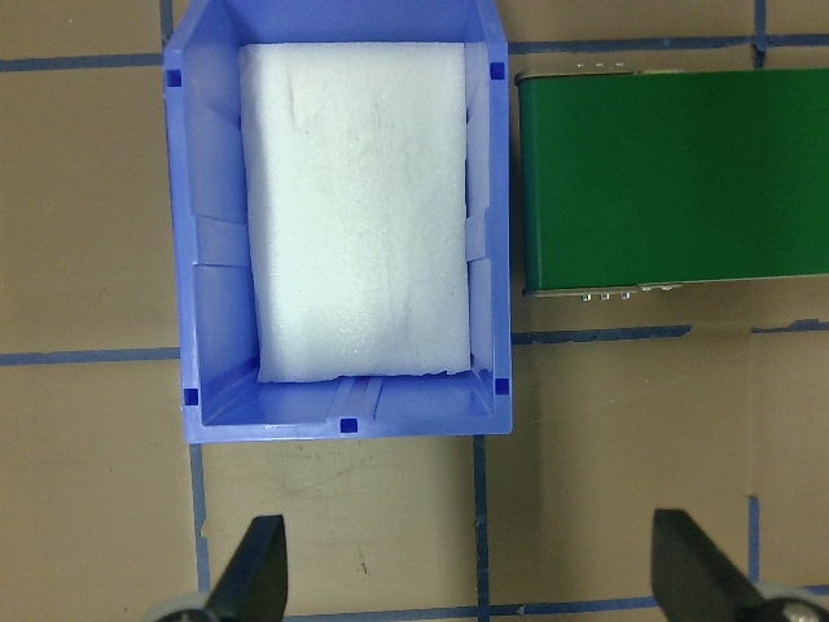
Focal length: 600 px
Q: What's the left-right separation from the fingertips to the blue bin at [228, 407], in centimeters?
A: Left by 14.2 centimeters
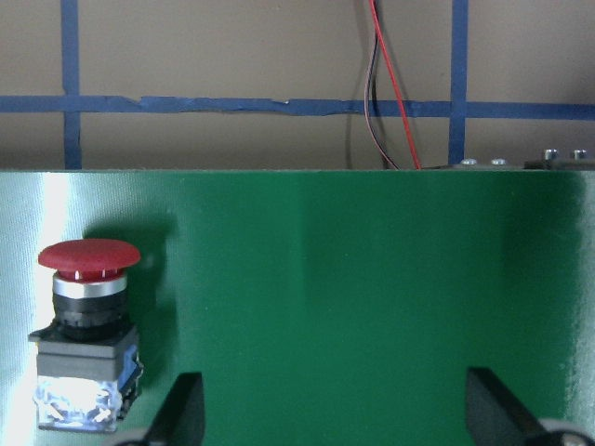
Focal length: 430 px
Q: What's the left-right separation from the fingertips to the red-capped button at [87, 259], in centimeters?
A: Left by 9.8 centimeters
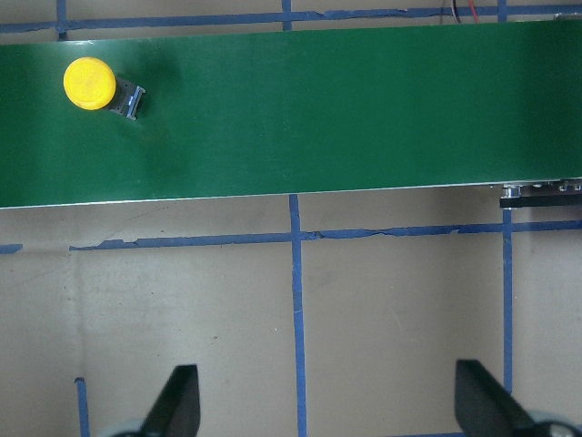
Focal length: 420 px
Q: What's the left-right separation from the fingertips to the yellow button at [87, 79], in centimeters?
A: Left by 18.1 centimeters
